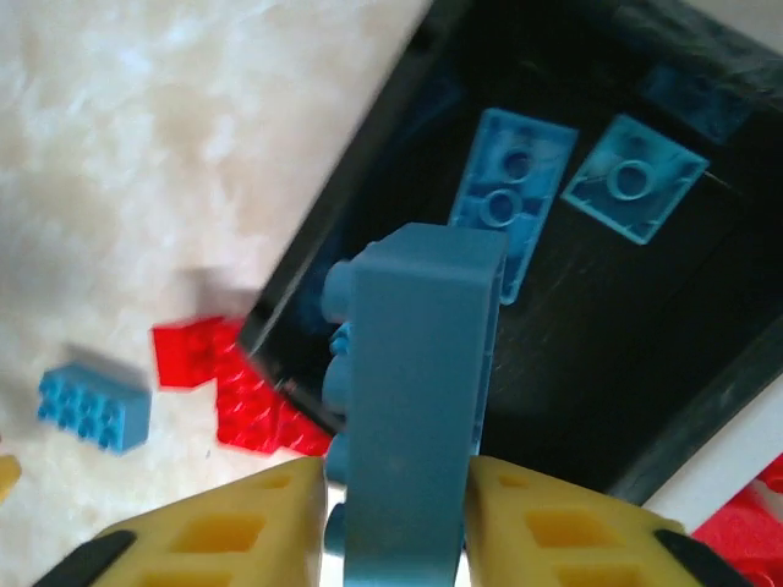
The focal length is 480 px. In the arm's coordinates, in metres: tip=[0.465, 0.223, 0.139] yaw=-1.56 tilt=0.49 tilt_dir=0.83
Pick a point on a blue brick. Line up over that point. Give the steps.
Blue brick: pixel (416, 367)
Going straight down, the gripper lands at: (394, 480)
Error right in the image ≈ 0.009 m
Error up in the image ≈ 0.028 m
Image right, in the arm's axes = (cos(yaw), sin(yaw)) = (cos(-1.56), sin(-1.56)) = (0.011, -1.000)
Image up, in the arm's axes = (-sin(yaw), cos(yaw)) = (1.000, 0.011)
Move = error right * image right + error up * image up = 0.009 * (0.011, -1.000) + 0.028 * (1.000, 0.011) = (0.028, -0.009) m
Goal = tip + move = (0.465, 0.223) + (0.028, -0.009) = (0.493, 0.214) m
Length of the move = sqrt(0.028^2 + (-0.009)^2) = 0.029 m
Already lined up (within 0.02 m)? 0.029 >= 0.02, so no
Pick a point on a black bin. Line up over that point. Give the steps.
Black bin: pixel (636, 367)
Going straight down, the gripper lands at: (394, 480)
Error right in the image ≈ 0.054 m
Error up in the image ≈ 0.000 m
Image right, in the arm's axes = (cos(yaw), sin(yaw)) = (cos(-1.56), sin(-1.56)) = (0.011, -1.000)
Image up, in the arm's axes = (-sin(yaw), cos(yaw)) = (1.000, 0.011)
Move = error right * image right + error up * image up = 0.054 * (0.011, -1.000) + 0.000 * (1.000, 0.011) = (0.001, -0.054) m
Goal = tip + move = (0.465, 0.223) + (0.001, -0.054) = (0.466, 0.169) m
Length of the move = sqrt(0.001^2 + (-0.054)^2) = 0.054 m
Already lined up (within 0.02 m)? 0.054 >= 0.02, so no
